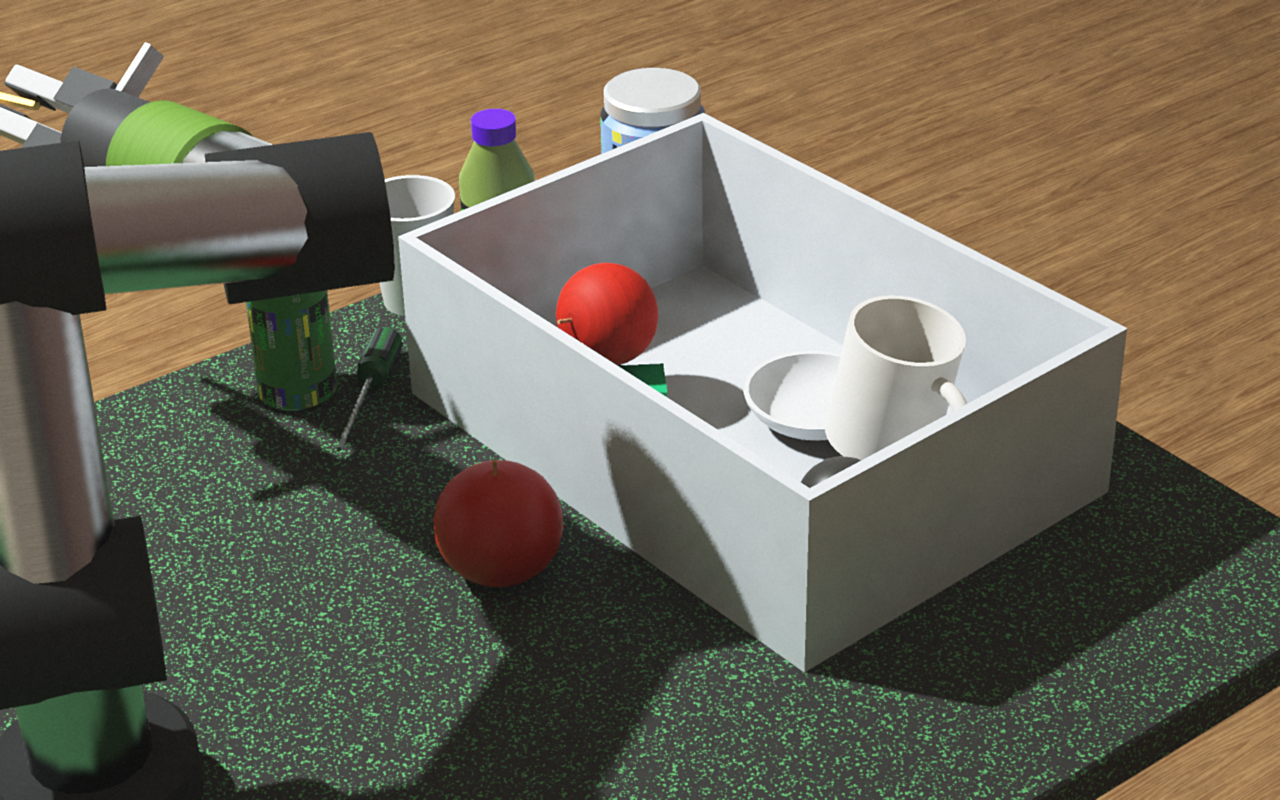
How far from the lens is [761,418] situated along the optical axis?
4.829ft

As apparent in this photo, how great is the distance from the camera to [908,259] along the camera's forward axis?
149.0cm

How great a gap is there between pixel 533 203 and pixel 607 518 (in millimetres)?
244

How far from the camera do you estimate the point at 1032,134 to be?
3.657 metres

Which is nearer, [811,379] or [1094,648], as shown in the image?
[1094,648]

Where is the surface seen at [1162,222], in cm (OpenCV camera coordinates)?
(77.3, -26.2, 341.6)

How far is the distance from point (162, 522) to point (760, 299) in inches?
17.91

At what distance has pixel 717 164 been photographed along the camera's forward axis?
161.1cm

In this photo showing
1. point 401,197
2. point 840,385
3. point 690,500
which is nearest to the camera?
point 690,500

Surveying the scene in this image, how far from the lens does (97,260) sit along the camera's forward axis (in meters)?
1.090

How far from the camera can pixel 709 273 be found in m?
1.661

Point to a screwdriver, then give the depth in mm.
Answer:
(374, 367), 1537 mm

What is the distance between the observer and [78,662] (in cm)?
112.0

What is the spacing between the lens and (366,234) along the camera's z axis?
1.237 m

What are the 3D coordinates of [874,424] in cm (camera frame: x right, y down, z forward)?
(14.2, 1.5, 140.3)

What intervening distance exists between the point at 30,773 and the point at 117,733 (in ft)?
0.197

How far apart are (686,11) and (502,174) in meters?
2.567

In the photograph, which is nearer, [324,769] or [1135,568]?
[324,769]
